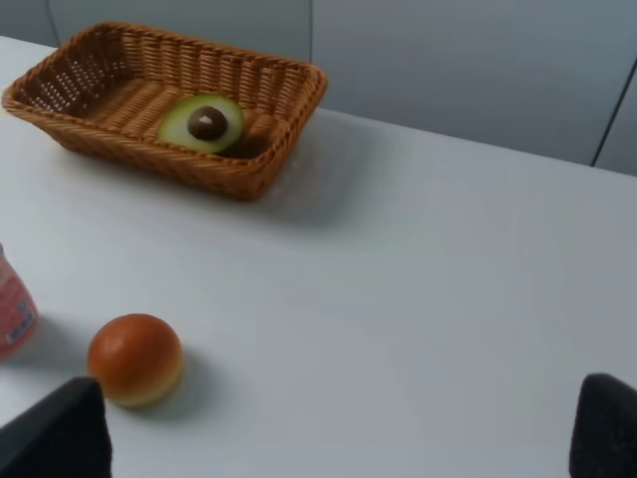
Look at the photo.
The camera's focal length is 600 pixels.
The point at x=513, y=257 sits 22 in from the camera.
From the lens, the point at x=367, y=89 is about 31 in away.
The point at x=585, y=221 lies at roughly 24 in from the camera.
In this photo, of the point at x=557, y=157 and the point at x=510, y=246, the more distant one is the point at x=557, y=157.
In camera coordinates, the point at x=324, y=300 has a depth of 21 in.
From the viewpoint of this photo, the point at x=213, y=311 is 20 in away.
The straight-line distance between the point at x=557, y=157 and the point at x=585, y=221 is 8 in.
